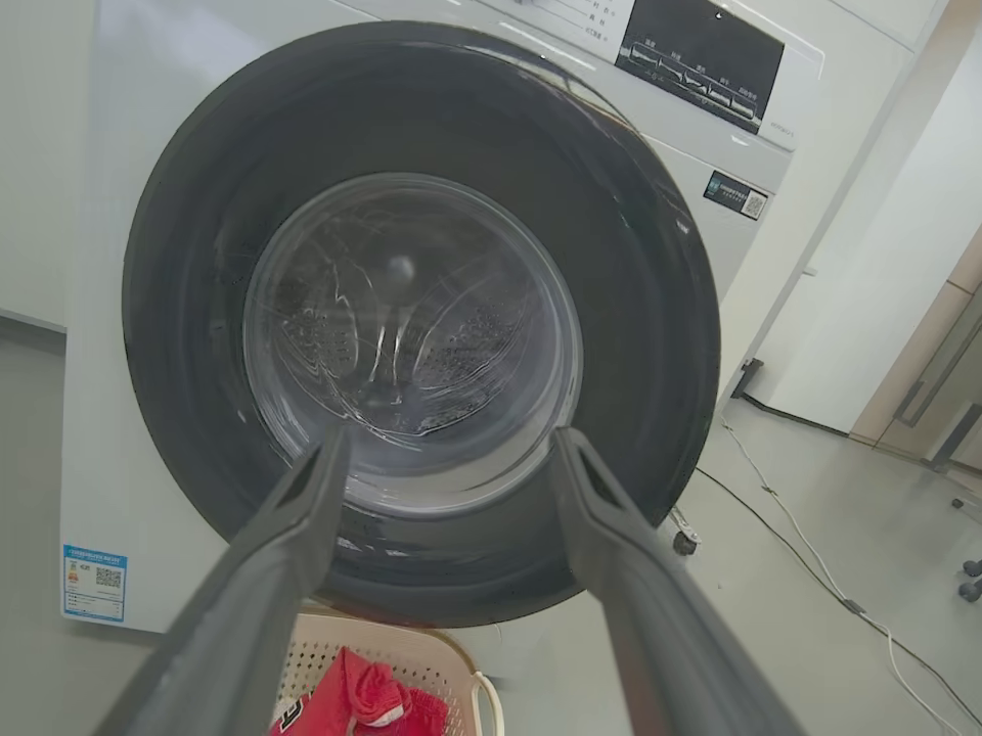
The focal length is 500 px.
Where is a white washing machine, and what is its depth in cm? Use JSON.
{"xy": [408, 185], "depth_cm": 39.3}
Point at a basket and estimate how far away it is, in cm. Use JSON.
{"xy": [431, 665], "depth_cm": 57.6}
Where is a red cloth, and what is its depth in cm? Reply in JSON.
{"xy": [358, 698], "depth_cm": 46.1}
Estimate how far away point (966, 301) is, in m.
3.027
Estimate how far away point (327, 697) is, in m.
0.474
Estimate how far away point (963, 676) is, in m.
1.179
